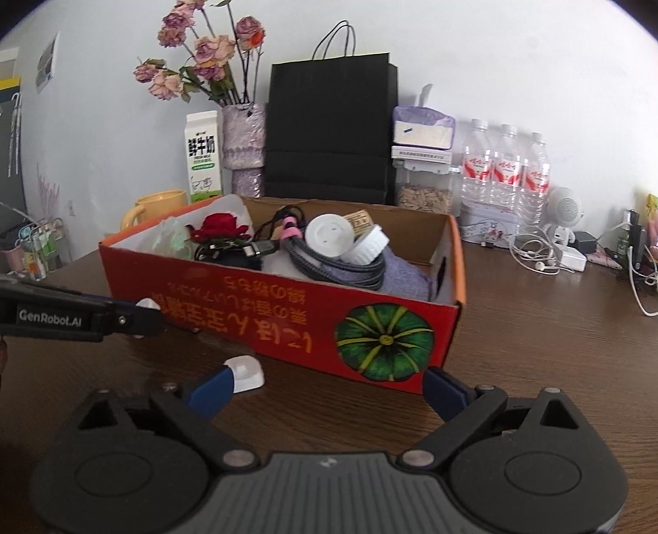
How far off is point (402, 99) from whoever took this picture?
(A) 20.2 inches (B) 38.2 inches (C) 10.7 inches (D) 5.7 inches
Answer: (A) 20.2 inches
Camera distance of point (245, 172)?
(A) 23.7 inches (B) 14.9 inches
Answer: (A) 23.7 inches
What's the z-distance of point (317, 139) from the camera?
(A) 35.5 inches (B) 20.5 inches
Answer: (B) 20.5 inches
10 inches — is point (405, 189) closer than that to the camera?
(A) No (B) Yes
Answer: (A) No
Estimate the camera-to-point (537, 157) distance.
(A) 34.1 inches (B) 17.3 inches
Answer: (B) 17.3 inches
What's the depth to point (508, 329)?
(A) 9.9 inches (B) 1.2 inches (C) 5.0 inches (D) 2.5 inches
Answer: (A) 9.9 inches
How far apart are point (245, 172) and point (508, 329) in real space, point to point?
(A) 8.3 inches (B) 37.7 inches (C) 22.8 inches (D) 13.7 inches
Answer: (C) 22.8 inches
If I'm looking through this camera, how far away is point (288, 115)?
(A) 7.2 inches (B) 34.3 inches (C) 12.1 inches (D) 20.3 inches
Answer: (D) 20.3 inches
